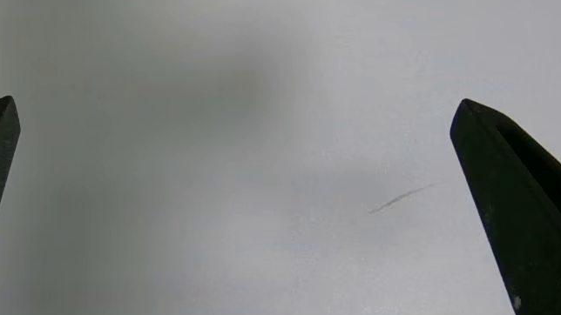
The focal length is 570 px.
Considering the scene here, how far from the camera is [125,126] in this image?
244 millimetres

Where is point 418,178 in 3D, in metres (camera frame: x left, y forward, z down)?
(-0.058, 0.259, 0.009)

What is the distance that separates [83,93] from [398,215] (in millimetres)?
149

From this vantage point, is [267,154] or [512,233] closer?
[512,233]

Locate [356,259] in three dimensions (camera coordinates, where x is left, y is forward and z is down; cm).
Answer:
(-3.2, 25.8, 4.5)

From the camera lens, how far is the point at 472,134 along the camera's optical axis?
0.372 ft

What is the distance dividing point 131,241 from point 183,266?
0.084 feet

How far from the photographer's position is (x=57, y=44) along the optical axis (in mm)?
239

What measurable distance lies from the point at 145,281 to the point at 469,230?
143 millimetres

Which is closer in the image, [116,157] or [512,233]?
[512,233]

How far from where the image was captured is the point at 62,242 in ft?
0.799

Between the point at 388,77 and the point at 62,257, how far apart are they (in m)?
0.165

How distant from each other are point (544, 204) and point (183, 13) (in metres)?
0.187

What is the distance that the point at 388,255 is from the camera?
259 mm

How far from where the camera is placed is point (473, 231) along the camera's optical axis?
26.2cm

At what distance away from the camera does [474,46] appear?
25.9 cm

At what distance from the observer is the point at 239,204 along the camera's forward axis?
0.824 feet

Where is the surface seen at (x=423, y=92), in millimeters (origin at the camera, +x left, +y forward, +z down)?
(-60, 257, -28)

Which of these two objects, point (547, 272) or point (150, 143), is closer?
point (547, 272)

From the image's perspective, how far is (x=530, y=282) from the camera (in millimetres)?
94

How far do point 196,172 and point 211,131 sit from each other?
0.019 metres
